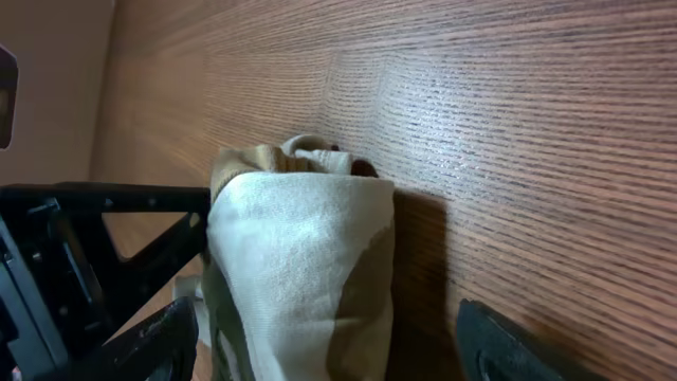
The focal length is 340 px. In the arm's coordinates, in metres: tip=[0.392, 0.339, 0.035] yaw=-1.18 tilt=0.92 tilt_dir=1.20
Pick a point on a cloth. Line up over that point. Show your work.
Cloth: pixel (297, 275)
Where the gripper would land: (419, 296)
Offset right in the image ≈ -0.019 m
Offset up in the image ≈ 0.009 m
Image right, in the arm's axes = (cos(yaw), sin(yaw)) = (cos(-1.18), sin(-1.18)) = (0.381, -0.925)
Image up, in the arm's axes = (-sin(yaw), cos(yaw)) = (0.925, 0.381)
Move = offset right * image right + offset up * image up = -0.019 * (0.381, -0.925) + 0.009 * (0.925, 0.381) = (0.001, 0.021) m
New position = tip + move = (0.392, 0.339) + (0.001, 0.021) = (0.393, 0.360) m
Length of the move = sqrt(0.001^2 + 0.021^2) = 0.021 m
Lined up to begin with (within 0.02 m)? 0.021 >= 0.02, so no
